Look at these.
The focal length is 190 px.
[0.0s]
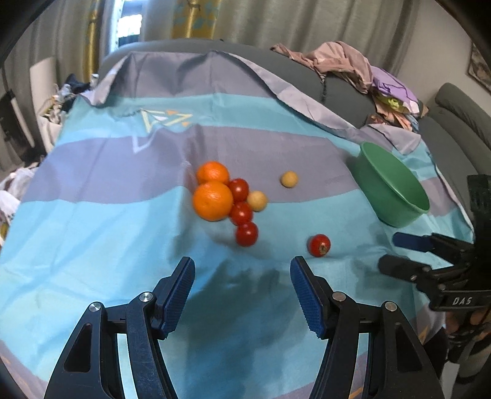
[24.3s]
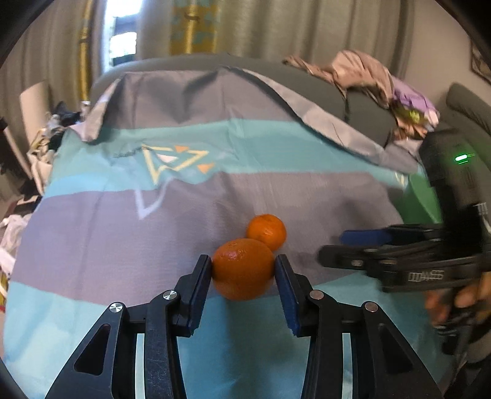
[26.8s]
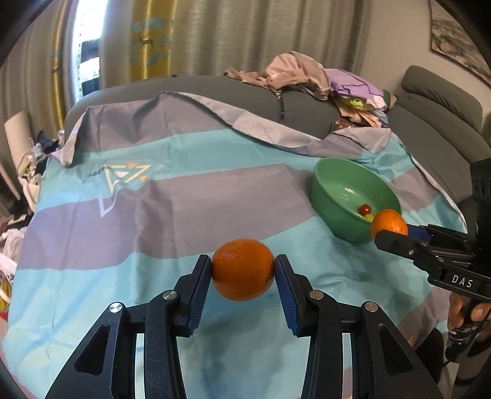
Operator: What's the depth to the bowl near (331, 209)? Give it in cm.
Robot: ~28.7 cm
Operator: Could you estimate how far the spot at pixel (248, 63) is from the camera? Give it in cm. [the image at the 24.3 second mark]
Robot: ~38.6 cm
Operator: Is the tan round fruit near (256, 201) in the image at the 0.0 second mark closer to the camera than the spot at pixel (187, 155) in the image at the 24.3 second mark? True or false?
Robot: true
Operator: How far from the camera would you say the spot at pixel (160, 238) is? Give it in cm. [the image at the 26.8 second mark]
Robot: ~26.5 cm
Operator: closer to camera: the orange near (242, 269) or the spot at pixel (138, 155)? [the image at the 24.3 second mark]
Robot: the orange near (242, 269)
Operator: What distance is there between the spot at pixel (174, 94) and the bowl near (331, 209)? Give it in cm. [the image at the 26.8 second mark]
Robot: ~50.5 cm
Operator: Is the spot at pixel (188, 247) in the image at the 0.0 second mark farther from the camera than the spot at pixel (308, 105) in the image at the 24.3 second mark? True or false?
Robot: false
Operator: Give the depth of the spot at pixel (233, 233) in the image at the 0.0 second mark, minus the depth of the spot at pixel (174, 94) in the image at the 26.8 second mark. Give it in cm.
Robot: -22.9 cm
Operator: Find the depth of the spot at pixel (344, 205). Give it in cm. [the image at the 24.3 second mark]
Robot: ~26.3 cm
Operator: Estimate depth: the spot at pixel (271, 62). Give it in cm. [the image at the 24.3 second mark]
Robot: ~42.4 cm
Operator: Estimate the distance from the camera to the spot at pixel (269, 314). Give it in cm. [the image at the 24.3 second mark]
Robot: ~15.2 cm
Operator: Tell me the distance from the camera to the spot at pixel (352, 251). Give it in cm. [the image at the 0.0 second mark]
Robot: ~22.0 cm
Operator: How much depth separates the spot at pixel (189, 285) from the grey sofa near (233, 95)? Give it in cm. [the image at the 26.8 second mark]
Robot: ~44.0 cm
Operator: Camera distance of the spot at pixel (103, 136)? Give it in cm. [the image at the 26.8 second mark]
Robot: ~42.2 cm
